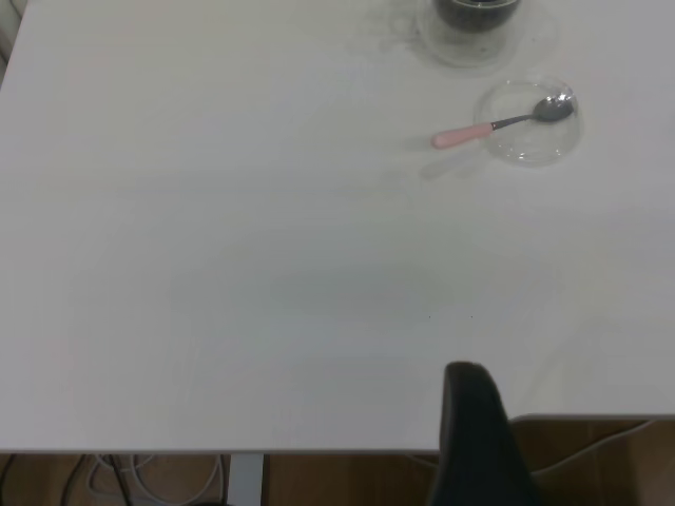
The surface at 52,245 lies at a distance from the surface at 193,309 of about 5.1 inches.
Looking through the camera, the surface at 52,245 is about 20.3 inches away.
The distance between the camera and the surface at 96,288 comes out to 19.7 inches.
The camera sees the surface at 334,347 at a depth of 18.7 inches.
From where the picture was taken, the surface at 193,309 is about 19.3 inches away.
